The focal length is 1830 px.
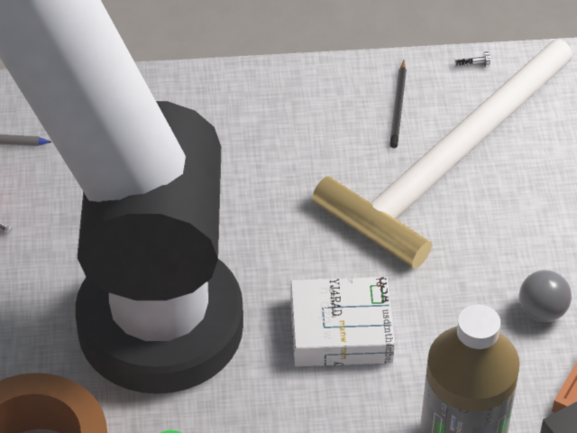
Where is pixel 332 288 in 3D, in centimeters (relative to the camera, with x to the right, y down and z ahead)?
(3.6, 5.8, 149.0)

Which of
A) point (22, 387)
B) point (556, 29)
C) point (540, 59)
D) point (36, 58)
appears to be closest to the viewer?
point (36, 58)

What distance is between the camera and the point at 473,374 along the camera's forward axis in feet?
4.309

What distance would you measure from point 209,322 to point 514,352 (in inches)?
10.11

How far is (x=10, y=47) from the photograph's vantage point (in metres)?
1.201

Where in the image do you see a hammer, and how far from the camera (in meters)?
(435, 163), 1.582 meters

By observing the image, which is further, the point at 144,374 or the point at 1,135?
the point at 1,135

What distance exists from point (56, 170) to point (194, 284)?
0.293 meters

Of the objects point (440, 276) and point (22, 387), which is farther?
point (440, 276)

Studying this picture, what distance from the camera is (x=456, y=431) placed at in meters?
1.354

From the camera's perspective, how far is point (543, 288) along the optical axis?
147.2cm

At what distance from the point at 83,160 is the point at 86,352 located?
0.230m

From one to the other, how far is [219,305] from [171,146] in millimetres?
193

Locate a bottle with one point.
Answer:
(471, 377)

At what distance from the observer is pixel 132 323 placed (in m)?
1.432

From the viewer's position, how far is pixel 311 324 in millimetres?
1466

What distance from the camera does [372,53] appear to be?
5.588ft

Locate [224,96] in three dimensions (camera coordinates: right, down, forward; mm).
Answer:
(-59, -110, 1666)

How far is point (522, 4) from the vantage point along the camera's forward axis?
122.41 inches
